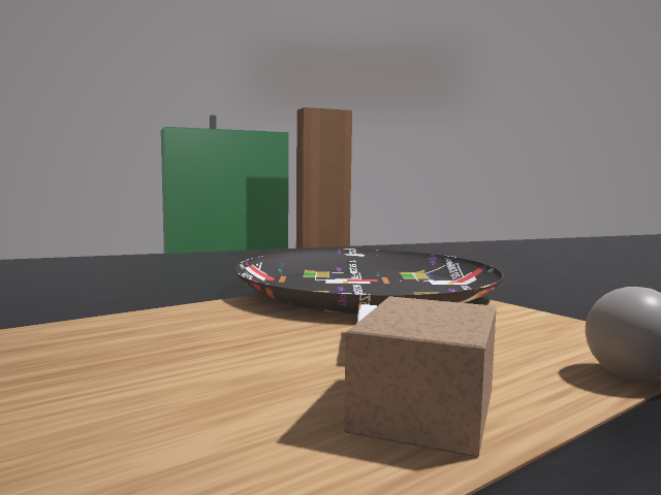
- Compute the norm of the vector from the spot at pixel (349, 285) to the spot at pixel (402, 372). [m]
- 0.306 m
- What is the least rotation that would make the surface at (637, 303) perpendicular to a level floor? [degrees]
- 51 deg
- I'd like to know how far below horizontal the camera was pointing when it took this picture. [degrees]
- 8 deg
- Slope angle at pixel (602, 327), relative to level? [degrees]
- 78 deg
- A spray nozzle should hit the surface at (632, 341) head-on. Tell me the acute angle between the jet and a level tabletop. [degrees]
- 2 deg
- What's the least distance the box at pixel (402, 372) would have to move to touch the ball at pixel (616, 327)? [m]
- 0.062 m
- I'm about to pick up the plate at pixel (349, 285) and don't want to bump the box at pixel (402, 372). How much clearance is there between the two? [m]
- 0.101 m
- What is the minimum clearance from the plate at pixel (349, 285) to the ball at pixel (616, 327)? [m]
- 0.109 m
